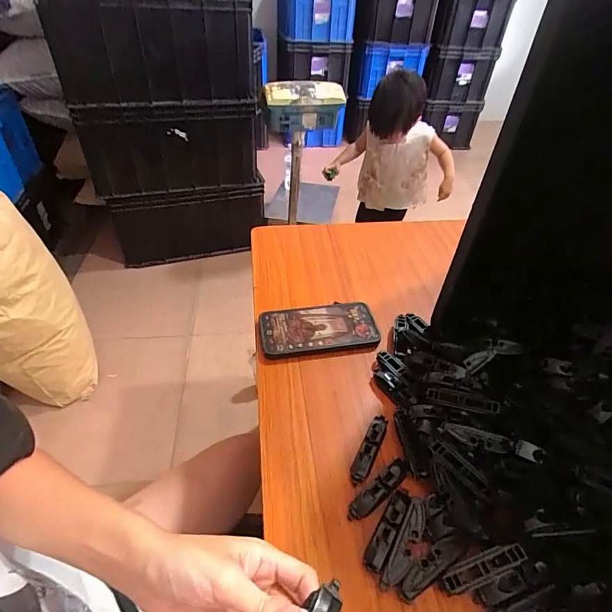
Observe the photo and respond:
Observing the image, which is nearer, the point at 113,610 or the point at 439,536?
the point at 439,536

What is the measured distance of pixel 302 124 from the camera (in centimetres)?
133.4

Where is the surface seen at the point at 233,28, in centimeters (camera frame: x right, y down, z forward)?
(-26.1, -99.4, 139.2)

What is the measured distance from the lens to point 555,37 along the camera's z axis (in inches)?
11.95

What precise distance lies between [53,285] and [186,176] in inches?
25.59

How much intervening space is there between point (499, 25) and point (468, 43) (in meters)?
0.17

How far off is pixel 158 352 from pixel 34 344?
1.199 ft

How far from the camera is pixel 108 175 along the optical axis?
4.729 ft

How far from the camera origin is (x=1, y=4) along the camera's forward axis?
4.729ft

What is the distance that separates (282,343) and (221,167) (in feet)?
4.01

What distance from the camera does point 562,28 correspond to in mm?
296

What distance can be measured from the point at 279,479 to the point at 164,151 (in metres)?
1.39

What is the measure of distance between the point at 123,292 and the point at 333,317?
49.00 inches

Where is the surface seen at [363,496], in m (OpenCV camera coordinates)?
(0.055, 0.183, 0.374)

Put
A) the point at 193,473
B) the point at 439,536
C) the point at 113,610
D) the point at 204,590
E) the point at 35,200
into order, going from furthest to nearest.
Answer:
the point at 35,200 > the point at 193,473 > the point at 113,610 > the point at 439,536 > the point at 204,590

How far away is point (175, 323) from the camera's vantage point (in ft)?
4.72

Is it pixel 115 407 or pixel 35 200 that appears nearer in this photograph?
pixel 115 407

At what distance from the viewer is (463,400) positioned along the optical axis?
42.4 centimetres

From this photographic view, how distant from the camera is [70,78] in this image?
4.080 feet

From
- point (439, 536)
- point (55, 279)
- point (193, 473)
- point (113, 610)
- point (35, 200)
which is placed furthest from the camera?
point (35, 200)

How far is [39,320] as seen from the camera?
3.373 ft

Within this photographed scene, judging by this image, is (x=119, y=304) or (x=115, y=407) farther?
(x=119, y=304)

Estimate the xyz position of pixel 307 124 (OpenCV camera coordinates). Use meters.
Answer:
(0.006, -0.619, 1.320)
